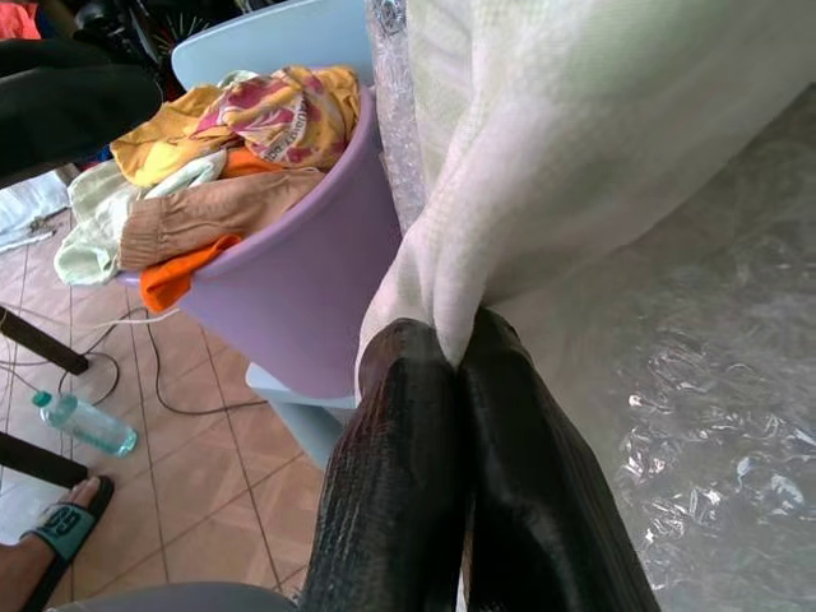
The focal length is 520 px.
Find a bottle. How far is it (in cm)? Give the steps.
Position in the image: (84, 420)
Opposite edges: (76, 437), (92, 404)
Apparent span = sqrt((92 - 76)^2 + (437 - 404)^2) = 37 px
Real span: about 7.3 cm
Distance from the camera = focal length * real span / apparent span = 520 * 7.3 / 37 = 102.6 cm
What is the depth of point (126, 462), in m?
1.13
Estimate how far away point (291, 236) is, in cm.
44.0
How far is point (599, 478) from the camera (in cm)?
6.2
